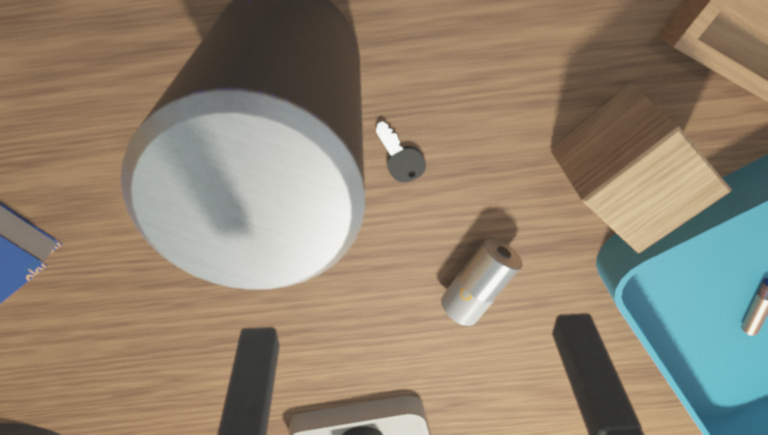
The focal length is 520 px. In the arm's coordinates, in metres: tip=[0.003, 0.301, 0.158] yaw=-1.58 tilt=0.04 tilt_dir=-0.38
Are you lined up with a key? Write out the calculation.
Key: at (401, 156)
Going straight down, the gripper lands at: (388, 112)
Offset right in the image ≈ 0.007 m
Offset up in the image ≈ -0.023 m
Image right, in the arm's axes = (cos(yaw), sin(yaw)) = (cos(-1.58), sin(-1.58)) = (-0.009, -1.000)
Image up, in the arm's axes = (-sin(yaw), cos(yaw)) = (1.000, -0.009)
Move = offset right × image right + offset up × image up = 0.007 × (-0.009, -1.000) + (-0.023) × (1.000, -0.009) = (-0.023, -0.007) m
New position = tip + move = (0.003, 0.301) + (-0.023, -0.007) = (-0.020, 0.294) m
Distance to move = √((-0.023)² + (-0.007)²) = 0.024 m
Lined up (within 0.02 m)? 0.024 ≥ 0.02, so no
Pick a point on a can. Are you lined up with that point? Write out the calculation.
Can: at (255, 149)
Going straight down, the gripper lands at: (388, 112)
Offset right in the image ≈ -0.038 m
Offset up in the image ≈ 0.049 m (measured in the arm's xy plane; from this camera angle, the point appears below the landing spot)
Image right, in the arm's axes = (cos(yaw), sin(yaw)) = (cos(-1.58), sin(-1.58)) = (-0.009, -1.000)
Image up, in the arm's axes = (-sin(yaw), cos(yaw)) = (1.000, -0.009)
Move = offset right × image right + offset up × image up = -0.038 × (-0.009, -1.000) + 0.049 × (1.000, -0.009) = (0.049, 0.038) m
New position = tip + move = (0.003, 0.301) + (0.049, 0.038) = (0.052, 0.339) m
Distance to move = √(0.049² + 0.038²) = 0.062 m
Lined up (within 0.02 m)? 0.062 ≥ 0.02, so no
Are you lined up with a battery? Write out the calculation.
Battery: at (481, 281)
Going straight down, the gripper lands at: (388, 112)
Offset right in the image ≈ 0.050 m
Offset up in the image ≈ -0.096 m
Image right, in the arm's axes = (cos(yaw), sin(yaw)) = (cos(-1.58), sin(-1.58)) = (-0.009, -1.000)
Image up, in the arm's axes = (-sin(yaw), cos(yaw)) = (1.000, -0.009)
Move = offset right × image right + offset up × image up = 0.050 × (-0.009, -1.000) + (-0.096) × (1.000, -0.009) = (-0.096, -0.049) m
New position = tip + move = (0.003, 0.301) + (-0.096, -0.049) = (-0.093, 0.252) m
Distance to move = √((-0.096)² + (-0.049)²) = 0.108 m
Lined up (within 0.02 m)? 0.108 ≥ 0.02, so no
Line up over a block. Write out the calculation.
Block: at (638, 169)
Going straight down, the gripper lands at: (388, 112)
Offset right in the image ≈ 0.107 m
Offset up in the image ≈ -0.009 m
Image right, in the arm's axes = (cos(yaw), sin(yaw)) = (cos(-1.58), sin(-1.58)) = (-0.009, -1.000)
Image up, in the arm's axes = (-sin(yaw), cos(yaw)) = (1.000, -0.009)
Move = offset right × image right + offset up × image up = 0.107 × (-0.009, -1.000) + (-0.009) × (1.000, -0.009) = (-0.010, -0.107) m
New position = tip + move = (0.003, 0.301) + (-0.010, -0.107) = (-0.007, 0.194) m
Distance to move = √((-0.010)² + (-0.107)²) = 0.107 m
Already lined up (within 0.02 m)? 0.107 ≥ 0.02, so no
